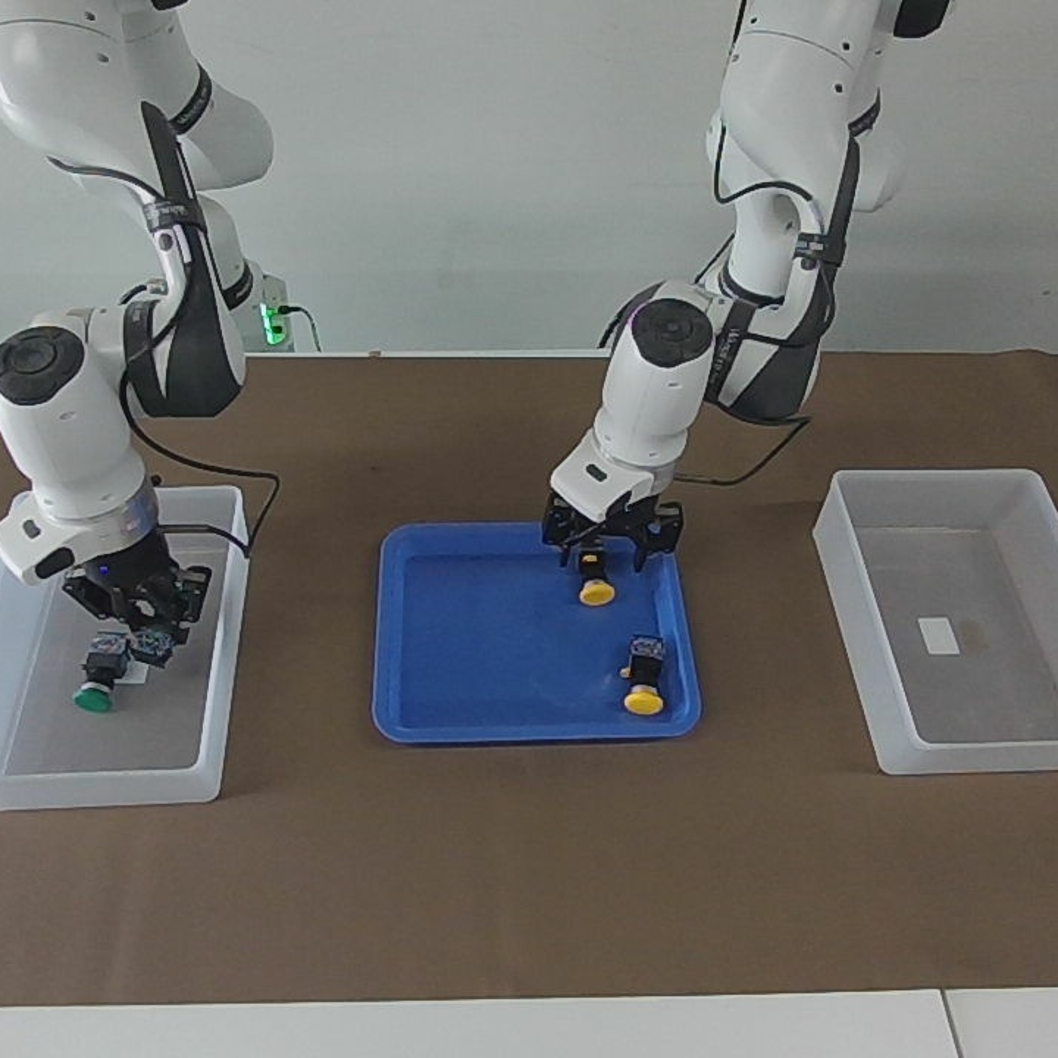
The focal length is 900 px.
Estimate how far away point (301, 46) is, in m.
1.511
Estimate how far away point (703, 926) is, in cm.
81.8
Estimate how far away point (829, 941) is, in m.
0.812
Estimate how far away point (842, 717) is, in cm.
94.2
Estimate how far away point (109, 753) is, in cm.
89.9
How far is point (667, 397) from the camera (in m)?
0.761
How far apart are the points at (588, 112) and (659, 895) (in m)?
1.355
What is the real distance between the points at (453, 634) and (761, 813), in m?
0.364
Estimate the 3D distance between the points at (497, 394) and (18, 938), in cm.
80.1
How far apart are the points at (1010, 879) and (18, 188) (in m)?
1.893
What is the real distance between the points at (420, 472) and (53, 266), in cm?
118.2
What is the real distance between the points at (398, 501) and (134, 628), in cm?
34.2
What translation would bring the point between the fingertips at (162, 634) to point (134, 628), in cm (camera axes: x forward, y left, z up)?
-2.5, 1.8, 0.9
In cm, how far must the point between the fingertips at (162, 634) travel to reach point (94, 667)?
8.1
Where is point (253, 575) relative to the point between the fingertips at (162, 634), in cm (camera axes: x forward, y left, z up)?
11.0, -6.3, 5.4
